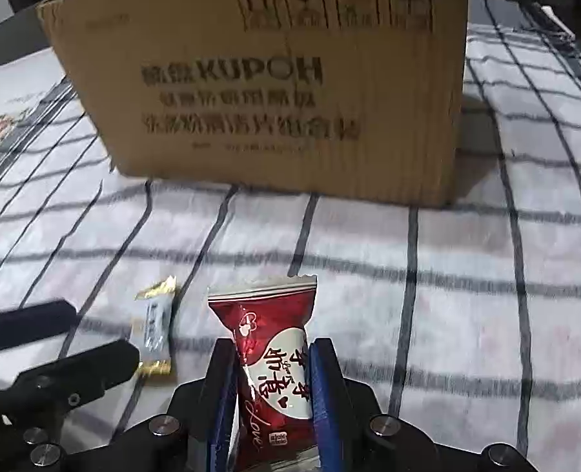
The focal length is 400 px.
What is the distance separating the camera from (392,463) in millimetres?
67

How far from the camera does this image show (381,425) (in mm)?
77

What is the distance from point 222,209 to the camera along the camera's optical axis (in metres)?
0.243

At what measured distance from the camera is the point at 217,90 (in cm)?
19.3

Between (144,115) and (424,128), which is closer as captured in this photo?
(424,128)

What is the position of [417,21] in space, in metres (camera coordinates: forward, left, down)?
(0.135, -0.051, -0.084)

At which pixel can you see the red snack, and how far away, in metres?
[267,367], 0.111 metres

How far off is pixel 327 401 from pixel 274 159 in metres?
0.160

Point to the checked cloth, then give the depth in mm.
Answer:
(493,316), 170 mm

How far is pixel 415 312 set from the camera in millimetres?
180

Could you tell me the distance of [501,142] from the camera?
24.8 centimetres

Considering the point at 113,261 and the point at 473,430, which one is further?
the point at 113,261

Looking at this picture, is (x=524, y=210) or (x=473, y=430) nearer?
(x=473, y=430)

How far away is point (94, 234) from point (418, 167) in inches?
8.35

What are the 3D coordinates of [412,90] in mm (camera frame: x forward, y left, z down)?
(162, -54, -64)

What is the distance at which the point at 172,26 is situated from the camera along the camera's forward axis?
16.7cm

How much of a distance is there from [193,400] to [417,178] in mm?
162

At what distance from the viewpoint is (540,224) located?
19.8 cm

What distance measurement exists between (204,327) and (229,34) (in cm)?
14.2
